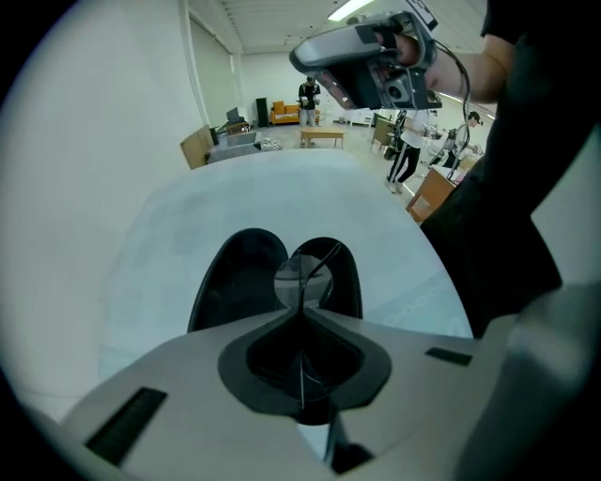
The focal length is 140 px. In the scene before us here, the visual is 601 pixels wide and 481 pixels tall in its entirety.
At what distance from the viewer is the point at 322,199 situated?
0.232 meters

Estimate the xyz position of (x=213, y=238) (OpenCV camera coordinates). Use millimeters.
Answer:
(-127, -2, 189)

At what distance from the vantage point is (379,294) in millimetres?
143

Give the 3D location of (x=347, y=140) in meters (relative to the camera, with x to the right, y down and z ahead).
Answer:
(1.171, -2.448, 2.994)

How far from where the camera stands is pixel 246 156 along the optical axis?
0.349 metres

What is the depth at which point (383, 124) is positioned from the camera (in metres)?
2.330

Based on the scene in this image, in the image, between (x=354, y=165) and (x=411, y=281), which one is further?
(x=354, y=165)

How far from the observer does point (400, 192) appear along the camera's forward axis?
185.7 centimetres

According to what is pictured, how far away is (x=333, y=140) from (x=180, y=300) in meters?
3.946

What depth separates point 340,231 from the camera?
0.194m

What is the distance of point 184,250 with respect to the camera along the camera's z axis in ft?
0.578

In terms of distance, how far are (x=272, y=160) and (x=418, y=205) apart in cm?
163.9

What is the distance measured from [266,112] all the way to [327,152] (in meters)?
5.175

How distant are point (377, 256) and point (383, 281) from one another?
0.113 feet

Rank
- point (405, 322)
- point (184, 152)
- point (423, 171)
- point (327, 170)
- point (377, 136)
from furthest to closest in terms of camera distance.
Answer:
point (377, 136) → point (423, 171) → point (184, 152) → point (327, 170) → point (405, 322)

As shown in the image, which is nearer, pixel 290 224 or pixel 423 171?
pixel 290 224

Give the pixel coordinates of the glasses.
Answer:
[298,280]

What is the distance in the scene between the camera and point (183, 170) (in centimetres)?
77.5
